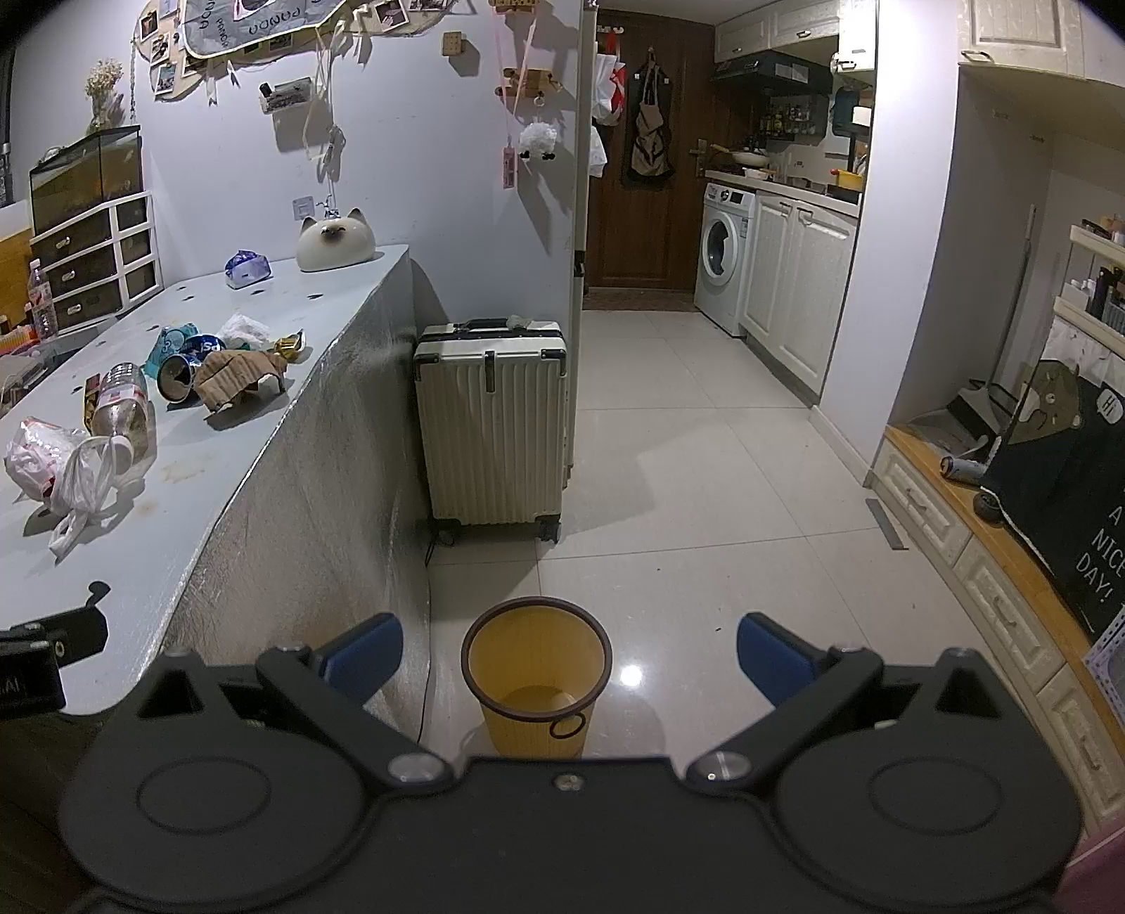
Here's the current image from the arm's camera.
**Question:** Judging by the image, how wide do you think the cream suitcase is (mm)? Roughly is fine. Don't use digits.
**Answer:** Three hundred forty-eight millimetres

**Question:** Tell me the actual length of the cream suitcase. Use mm. Roughly is fine. Don't use digits.
**Answer:** Five hundred twenty-eight millimetres

**Question:** whats closer to the camera the cream suitcase or the yellow bin
**Answer:** The yellow bin

**Question:** Distance from the yellow bin seen at (538, 676) to the cream suitcase seen at (493, 422) (mm)? Roughly is fine. Don't use digits.
**Answer:** Five hundred seventy-four millimetres

